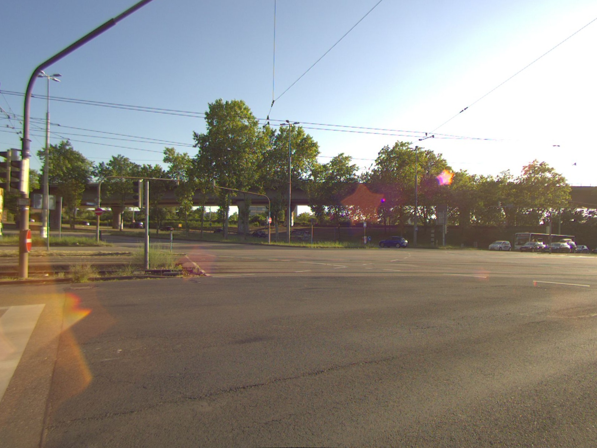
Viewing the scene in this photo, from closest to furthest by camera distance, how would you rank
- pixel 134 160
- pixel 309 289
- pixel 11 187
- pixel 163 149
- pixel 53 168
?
1. pixel 309 289
2. pixel 11 187
3. pixel 163 149
4. pixel 53 168
5. pixel 134 160

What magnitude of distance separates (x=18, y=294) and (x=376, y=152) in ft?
225

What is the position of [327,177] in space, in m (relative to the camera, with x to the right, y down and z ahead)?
(5.67, -8.79, 72.47)

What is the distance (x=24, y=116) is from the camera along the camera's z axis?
10021 mm

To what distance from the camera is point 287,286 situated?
9.11 meters

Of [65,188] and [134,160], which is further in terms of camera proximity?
[134,160]

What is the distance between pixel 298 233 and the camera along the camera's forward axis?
62739 millimetres

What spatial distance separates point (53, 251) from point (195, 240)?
21152mm

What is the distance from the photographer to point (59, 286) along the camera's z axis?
849 centimetres

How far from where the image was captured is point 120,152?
71.4 m

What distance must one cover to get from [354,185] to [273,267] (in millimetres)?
65910

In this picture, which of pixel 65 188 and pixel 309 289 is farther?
pixel 65 188

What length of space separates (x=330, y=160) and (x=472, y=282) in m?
66.8

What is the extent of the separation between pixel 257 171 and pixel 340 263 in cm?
4751

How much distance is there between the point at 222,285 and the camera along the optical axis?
364 inches

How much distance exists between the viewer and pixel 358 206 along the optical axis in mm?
79364

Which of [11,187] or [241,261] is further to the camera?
[241,261]

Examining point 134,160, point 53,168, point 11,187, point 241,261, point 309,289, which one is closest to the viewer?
point 309,289

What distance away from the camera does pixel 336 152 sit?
74.6 meters

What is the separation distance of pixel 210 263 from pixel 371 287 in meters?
7.85

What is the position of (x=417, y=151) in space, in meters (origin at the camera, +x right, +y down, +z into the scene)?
(21.25, -12.42, 65.77)

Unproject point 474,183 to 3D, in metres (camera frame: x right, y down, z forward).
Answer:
(34.68, -7.76, 72.57)

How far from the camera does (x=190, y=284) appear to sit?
9.27 meters
